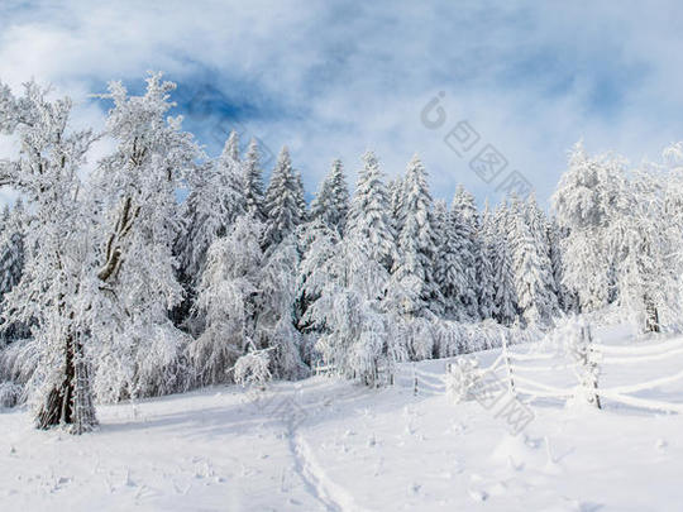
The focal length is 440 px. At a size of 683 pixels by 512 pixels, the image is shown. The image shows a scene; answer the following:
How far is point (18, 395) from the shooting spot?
20955 mm

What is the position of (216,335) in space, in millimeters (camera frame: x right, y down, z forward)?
(-5678, 3640, 20363)

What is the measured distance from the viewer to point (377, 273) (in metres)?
18.9

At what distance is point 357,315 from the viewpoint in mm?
16895

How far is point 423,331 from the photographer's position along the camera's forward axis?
25.0 metres

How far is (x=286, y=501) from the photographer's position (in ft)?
22.8

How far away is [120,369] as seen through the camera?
11.7 metres

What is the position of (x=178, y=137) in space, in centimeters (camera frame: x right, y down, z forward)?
(-489, -358, 1348)

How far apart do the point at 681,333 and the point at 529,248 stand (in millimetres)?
19391

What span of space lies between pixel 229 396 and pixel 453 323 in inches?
585

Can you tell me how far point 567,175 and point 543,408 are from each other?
15311mm

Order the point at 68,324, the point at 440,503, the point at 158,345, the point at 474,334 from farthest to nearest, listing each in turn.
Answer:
the point at 474,334
the point at 158,345
the point at 68,324
the point at 440,503

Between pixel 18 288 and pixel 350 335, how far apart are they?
1046 centimetres

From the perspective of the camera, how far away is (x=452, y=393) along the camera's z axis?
1214 centimetres

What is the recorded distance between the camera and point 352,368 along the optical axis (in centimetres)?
1679

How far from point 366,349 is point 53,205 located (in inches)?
413

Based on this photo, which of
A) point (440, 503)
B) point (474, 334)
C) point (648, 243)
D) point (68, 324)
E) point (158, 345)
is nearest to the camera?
point (440, 503)

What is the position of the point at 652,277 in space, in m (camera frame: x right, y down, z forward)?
(13.83, 0.96, 19.24)

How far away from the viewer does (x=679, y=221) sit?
61.4 feet

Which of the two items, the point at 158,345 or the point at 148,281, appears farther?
the point at 158,345

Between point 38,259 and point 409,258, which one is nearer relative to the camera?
point 38,259

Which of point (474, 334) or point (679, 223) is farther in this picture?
point (474, 334)

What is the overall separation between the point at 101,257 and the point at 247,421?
628cm
